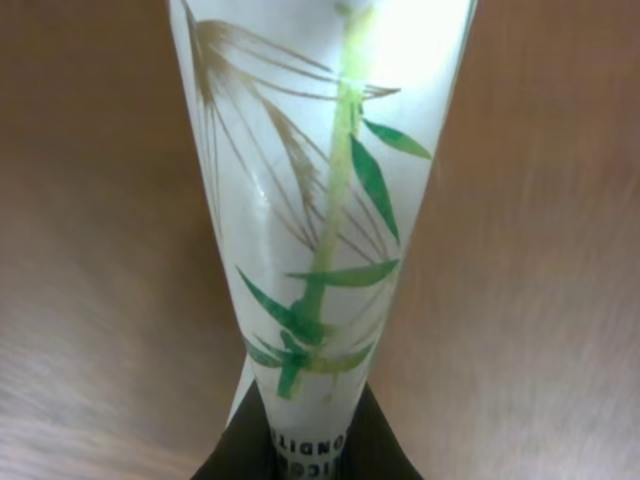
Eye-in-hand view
**is the camera less than 90 millimetres away from pixel <476, 210>
(yes/no)**
No

**Give the depth of pixel <46, 344> relative to the camera. Report lengths in mm. No need to be exact. Write numbers in words.**
One hundred ninety-six millimetres

**Distance from pixel <399, 351> to pixel <532, 62> in mm? No need to be exact. Write numbers in words.**
One hundred eighteen millimetres

**Quick sanity check: pixel <399, 351> more than 300 millimetres out from the camera? (yes/no)**
No

